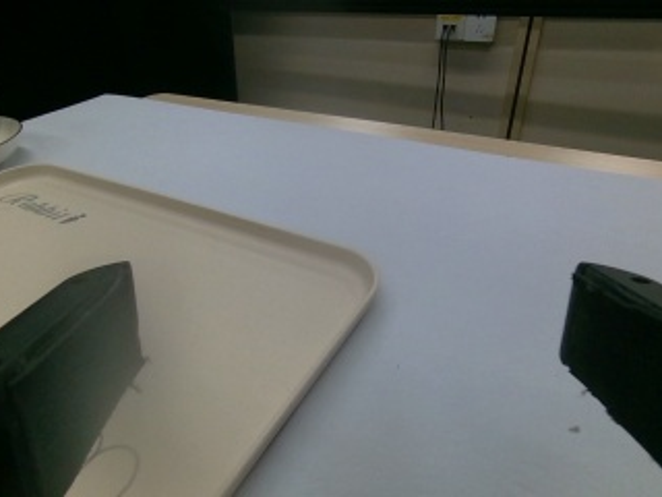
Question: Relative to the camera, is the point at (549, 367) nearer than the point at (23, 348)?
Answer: no

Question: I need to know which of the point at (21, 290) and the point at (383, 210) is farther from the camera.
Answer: point at (383, 210)

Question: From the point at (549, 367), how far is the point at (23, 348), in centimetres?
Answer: 21.8

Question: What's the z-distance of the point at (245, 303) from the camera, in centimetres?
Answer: 25.4

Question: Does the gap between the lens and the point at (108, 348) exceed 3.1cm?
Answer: yes

